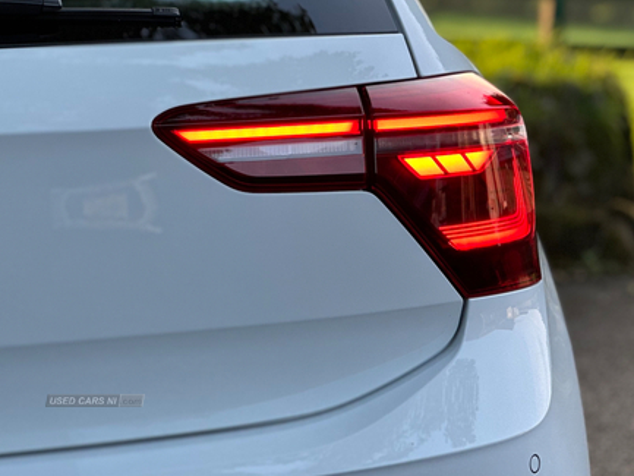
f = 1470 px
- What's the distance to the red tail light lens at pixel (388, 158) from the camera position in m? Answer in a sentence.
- It's 1.71 m away.
